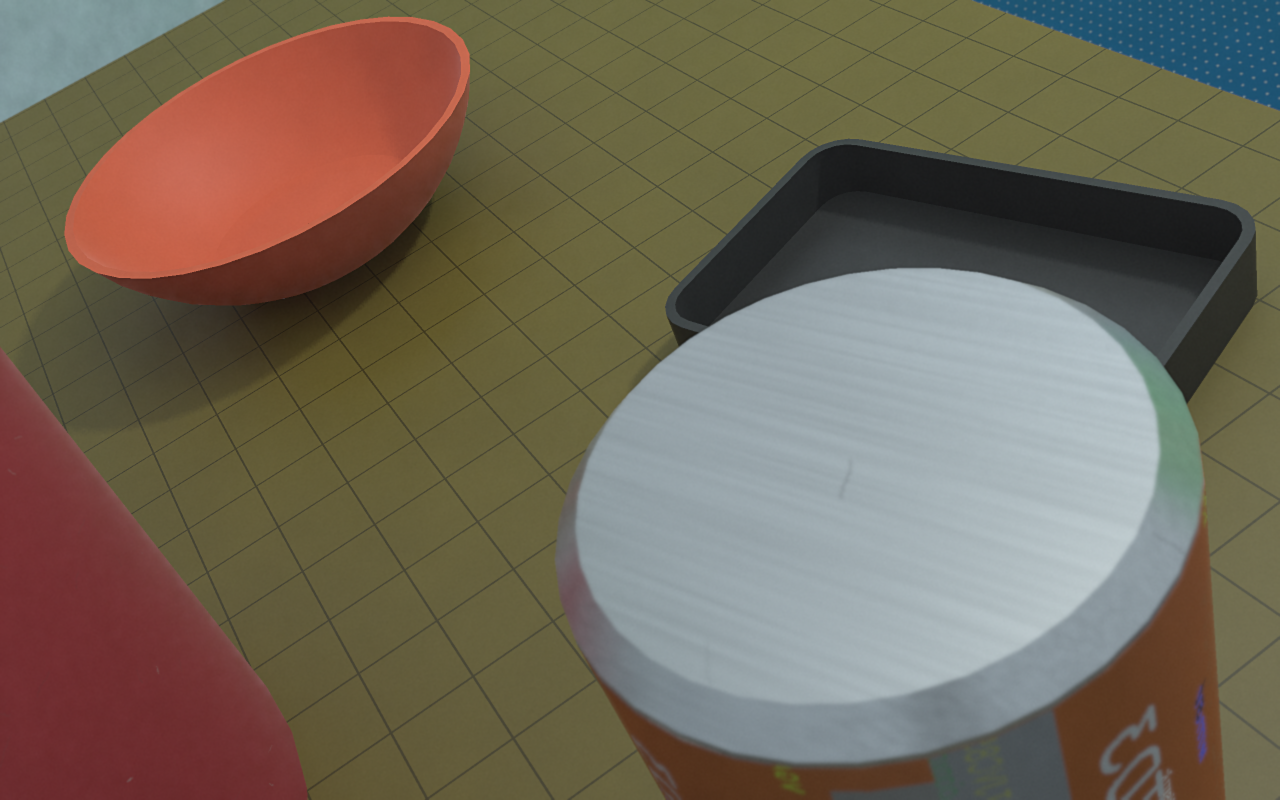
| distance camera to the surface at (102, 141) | 0.578 meters |
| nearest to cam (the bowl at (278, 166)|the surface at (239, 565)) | The surface at (239, 565) |
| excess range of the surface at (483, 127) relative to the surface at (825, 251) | 0.118 meters |
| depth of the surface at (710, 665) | 0.139 meters |
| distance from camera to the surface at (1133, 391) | 0.148 meters |
